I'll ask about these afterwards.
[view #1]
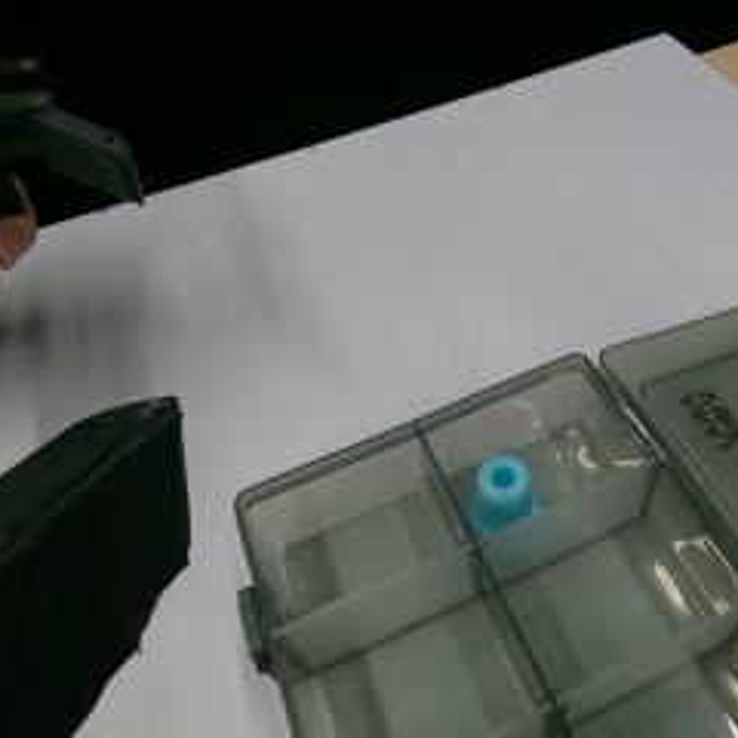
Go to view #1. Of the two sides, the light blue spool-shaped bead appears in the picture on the right.
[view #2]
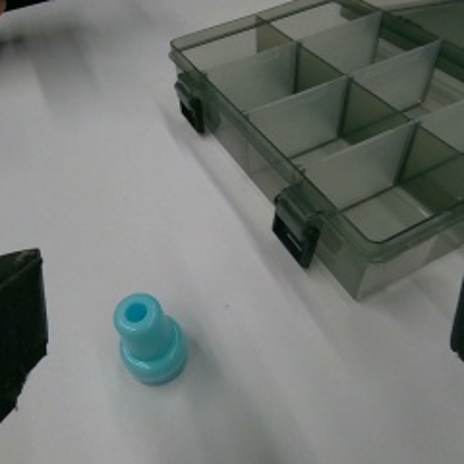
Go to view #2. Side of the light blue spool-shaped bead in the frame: left.
